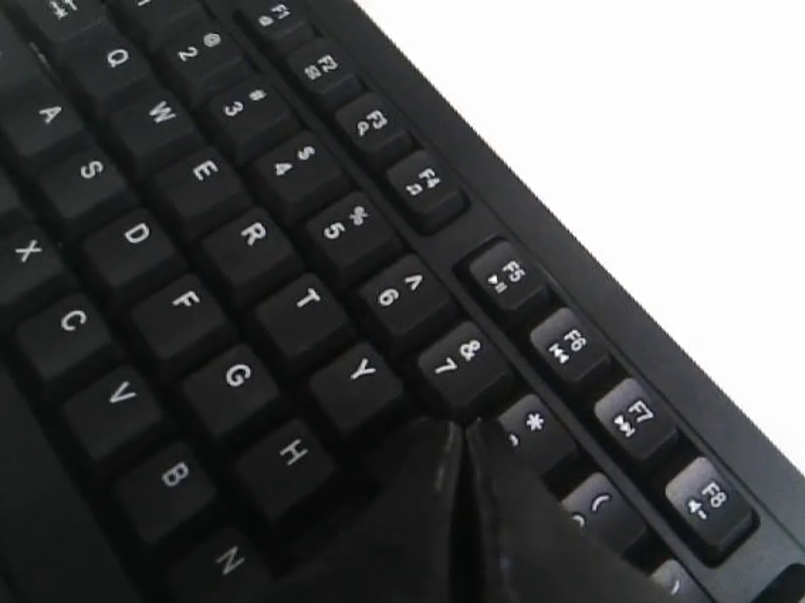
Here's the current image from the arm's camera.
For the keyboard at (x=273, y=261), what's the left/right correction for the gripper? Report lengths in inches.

1.5 in left.

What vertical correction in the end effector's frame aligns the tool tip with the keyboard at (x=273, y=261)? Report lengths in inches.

1.3 in up.

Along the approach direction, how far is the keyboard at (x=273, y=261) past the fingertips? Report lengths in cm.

3.7 cm.

